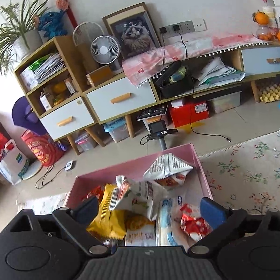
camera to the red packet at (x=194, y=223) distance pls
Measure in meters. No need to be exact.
0.19 meters from the camera.

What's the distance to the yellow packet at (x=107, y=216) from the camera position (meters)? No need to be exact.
Roughly 0.24 meters from the viewpoint.

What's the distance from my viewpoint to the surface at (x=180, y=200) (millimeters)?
The surface at (x=180, y=200) sits about 250 millimeters away.

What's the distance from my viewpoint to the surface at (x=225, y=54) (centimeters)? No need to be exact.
About 90 centimeters from the camera.

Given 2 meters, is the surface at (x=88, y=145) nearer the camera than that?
Yes.

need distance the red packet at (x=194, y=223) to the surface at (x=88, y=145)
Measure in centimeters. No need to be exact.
Just about 114 centimeters.

